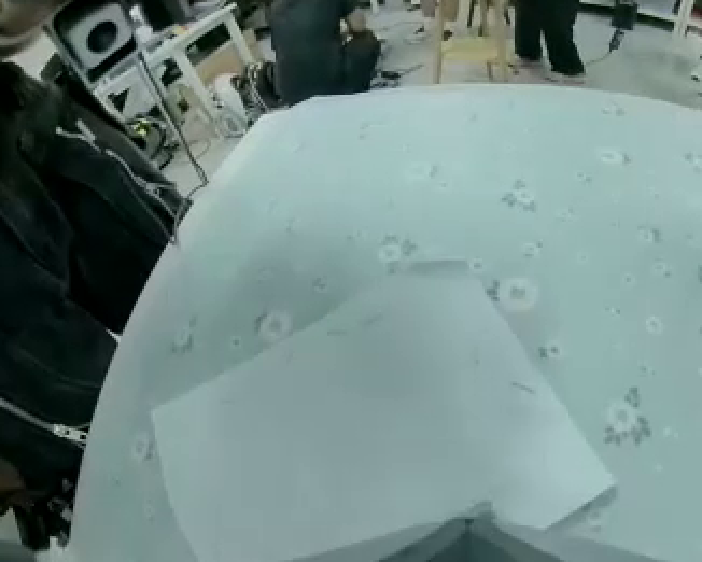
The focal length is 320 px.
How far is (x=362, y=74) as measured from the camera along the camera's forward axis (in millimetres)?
1747

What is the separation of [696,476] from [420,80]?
7.757 feet

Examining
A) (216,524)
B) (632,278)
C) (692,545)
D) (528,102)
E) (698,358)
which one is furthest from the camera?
(528,102)

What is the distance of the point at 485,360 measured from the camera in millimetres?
147

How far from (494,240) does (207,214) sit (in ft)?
0.853

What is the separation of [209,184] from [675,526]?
453 millimetres

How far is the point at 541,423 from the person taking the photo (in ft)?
0.390

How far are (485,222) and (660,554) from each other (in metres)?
0.208

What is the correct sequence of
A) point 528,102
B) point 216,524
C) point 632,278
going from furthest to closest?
point 528,102 > point 216,524 > point 632,278

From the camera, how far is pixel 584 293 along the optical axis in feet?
0.473

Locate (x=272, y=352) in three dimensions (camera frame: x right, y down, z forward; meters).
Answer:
(-0.049, 0.041, 0.202)

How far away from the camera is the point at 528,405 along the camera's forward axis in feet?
0.413

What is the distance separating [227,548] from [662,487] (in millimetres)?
231

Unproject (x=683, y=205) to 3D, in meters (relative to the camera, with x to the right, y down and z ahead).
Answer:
(0.216, -0.068, 0.148)

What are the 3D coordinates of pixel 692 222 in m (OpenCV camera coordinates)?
(0.214, -0.055, 0.139)

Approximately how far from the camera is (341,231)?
0.236m

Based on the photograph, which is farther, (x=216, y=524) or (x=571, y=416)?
(x=216, y=524)

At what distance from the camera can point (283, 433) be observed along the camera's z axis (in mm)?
171

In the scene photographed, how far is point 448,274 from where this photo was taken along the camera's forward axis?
0.601 ft

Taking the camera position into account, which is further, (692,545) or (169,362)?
(169,362)

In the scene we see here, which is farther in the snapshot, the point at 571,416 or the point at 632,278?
the point at 632,278

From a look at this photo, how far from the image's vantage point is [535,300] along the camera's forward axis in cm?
15.4

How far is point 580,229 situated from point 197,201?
346mm
